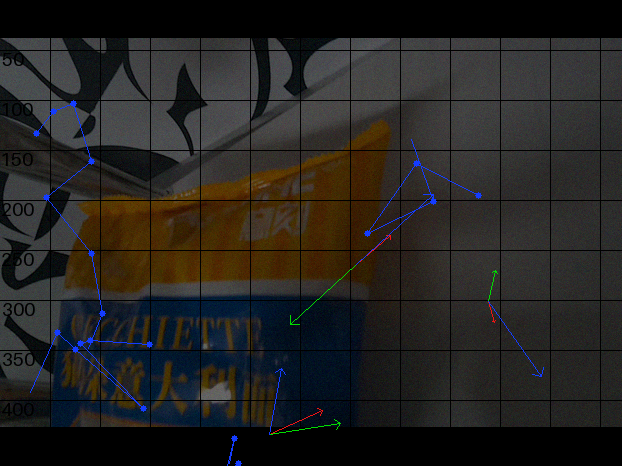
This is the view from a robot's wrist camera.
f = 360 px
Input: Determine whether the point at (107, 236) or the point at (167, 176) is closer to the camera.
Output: the point at (107, 236)
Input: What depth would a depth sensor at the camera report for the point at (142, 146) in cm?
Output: around 53.5 centimetres
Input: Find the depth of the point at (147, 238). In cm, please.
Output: around 18.6 centimetres
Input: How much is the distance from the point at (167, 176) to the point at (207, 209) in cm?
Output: around 40.4 centimetres
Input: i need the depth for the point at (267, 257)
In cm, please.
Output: around 15.0 centimetres
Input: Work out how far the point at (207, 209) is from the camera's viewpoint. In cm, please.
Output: around 18.1 centimetres
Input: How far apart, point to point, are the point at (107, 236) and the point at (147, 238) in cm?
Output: around 3.3 centimetres
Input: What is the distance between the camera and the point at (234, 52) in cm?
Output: around 34.6 centimetres
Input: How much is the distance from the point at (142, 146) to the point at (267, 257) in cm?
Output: around 47.5 centimetres
